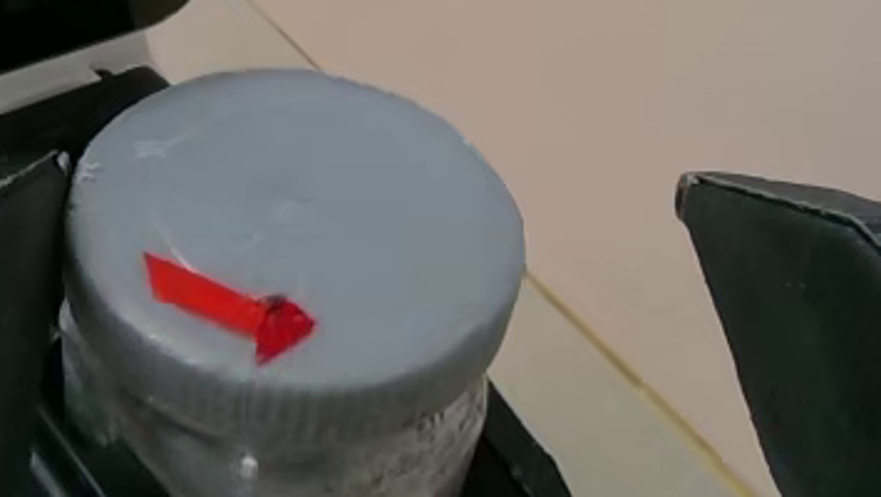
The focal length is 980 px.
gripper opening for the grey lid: 4.5 centimetres.
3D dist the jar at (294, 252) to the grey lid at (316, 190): 1.0 centimetres.
